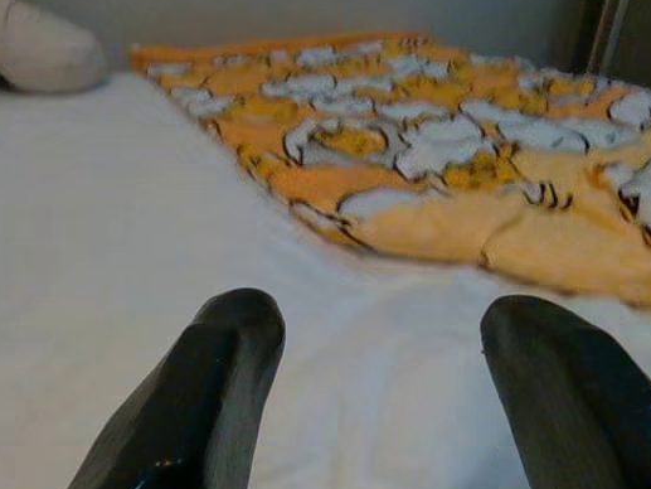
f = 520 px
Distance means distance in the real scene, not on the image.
Q1. how far apart the spot at pixel (262, 269) and the spot at pixel (170, 267)
Tell me briefly.
A1. 8.5 centimeters

Q2. dist the spot at pixel (214, 338) to the spot at pixel (343, 364)? Answer in a sentence.
A2. It comes to 29.4 centimeters.

Q3. Are the camera and the spot at pixel (343, 364) less than 20 centimeters apart?
A3. No

Q4. Depth estimate for the spot at pixel (262, 269), please. Answer in a sentence.
A4. Its depth is about 47.0 centimeters.

